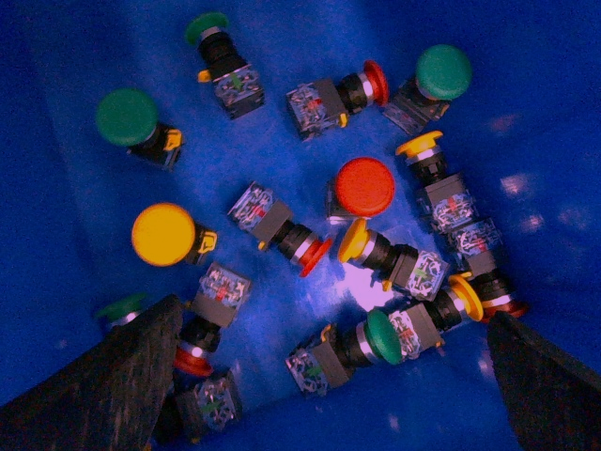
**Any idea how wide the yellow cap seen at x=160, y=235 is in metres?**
0.04

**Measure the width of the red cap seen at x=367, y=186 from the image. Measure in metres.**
0.04

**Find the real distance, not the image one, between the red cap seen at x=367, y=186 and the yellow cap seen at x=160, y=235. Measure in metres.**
0.13

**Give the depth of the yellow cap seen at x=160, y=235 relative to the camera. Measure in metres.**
0.23

